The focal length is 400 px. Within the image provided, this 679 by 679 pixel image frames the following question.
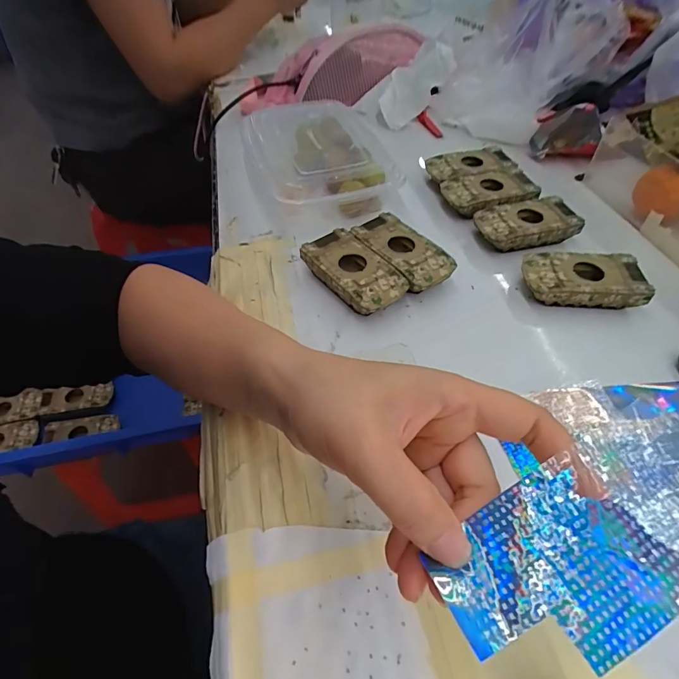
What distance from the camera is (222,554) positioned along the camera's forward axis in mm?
229

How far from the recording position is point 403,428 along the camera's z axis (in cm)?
17.1

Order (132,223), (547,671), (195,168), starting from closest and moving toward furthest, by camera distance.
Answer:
(547,671) → (195,168) → (132,223)

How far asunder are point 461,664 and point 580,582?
0.317 ft

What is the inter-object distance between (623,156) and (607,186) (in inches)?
1.84

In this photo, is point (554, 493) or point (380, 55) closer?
point (554, 493)

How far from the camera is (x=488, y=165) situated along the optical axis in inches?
17.82

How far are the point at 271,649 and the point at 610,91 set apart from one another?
2.387 feet

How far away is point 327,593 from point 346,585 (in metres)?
0.011

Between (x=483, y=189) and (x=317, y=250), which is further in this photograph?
(x=483, y=189)

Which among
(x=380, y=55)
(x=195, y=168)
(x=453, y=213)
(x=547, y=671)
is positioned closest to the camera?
(x=547, y=671)

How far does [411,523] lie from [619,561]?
7.5 cm

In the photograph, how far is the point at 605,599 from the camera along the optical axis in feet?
0.454

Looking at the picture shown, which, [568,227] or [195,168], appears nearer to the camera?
[568,227]

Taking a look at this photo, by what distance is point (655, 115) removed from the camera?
395 millimetres

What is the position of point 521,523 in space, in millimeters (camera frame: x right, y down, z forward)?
(70, 71, 156)

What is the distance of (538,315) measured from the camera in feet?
1.149

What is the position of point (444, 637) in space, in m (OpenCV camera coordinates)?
(0.053, 0.151, 0.205)

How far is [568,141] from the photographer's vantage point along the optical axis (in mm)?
539

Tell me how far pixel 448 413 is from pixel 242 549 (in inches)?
5.62

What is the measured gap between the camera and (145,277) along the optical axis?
312 mm

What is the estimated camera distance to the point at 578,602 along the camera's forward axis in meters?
0.139

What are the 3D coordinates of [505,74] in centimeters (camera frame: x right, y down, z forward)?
(20.1, -32.0, 48.9)
